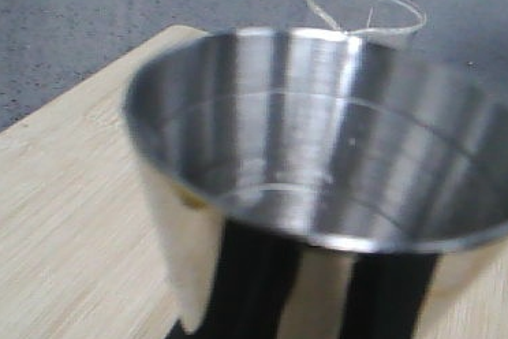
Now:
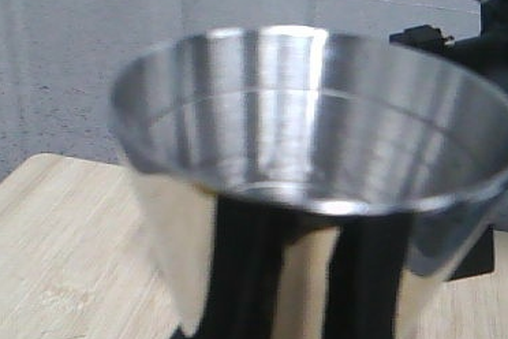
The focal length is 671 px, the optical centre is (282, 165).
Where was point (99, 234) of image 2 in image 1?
hidden
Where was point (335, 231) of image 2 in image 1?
moved
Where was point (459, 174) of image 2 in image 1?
moved
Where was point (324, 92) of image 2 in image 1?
moved
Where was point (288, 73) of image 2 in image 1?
moved
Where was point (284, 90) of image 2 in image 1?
moved
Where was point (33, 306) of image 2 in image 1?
hidden
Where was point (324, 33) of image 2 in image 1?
moved
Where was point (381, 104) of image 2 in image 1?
moved
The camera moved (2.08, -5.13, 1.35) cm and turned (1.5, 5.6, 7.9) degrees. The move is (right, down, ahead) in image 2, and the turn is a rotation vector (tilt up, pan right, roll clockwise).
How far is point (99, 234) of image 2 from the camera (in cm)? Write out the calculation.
Match in image 1: hidden, so can't triangulate
Depth by eye: about 30.4 cm
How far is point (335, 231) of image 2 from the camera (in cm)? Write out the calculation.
Match in image 1: it moved, so can't triangulate
Depth by eye: about 6.0 cm
